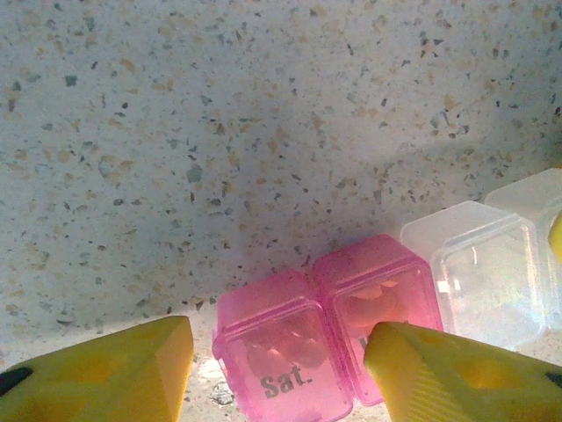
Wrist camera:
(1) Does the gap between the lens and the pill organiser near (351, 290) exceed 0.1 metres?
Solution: No.
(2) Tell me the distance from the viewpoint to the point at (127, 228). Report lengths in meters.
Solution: About 0.097 metres from the camera.
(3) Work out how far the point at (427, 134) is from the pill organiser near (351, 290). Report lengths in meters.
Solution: I get 0.053 metres.
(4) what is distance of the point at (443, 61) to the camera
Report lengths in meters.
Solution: About 0.098 metres.
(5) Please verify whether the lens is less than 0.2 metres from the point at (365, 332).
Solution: Yes.
